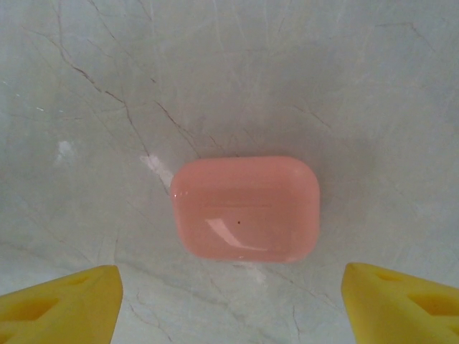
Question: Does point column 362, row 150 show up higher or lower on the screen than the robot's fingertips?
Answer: higher

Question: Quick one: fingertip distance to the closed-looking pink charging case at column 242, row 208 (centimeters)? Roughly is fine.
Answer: 3 cm

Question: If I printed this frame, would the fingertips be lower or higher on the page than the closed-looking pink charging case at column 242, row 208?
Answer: lower

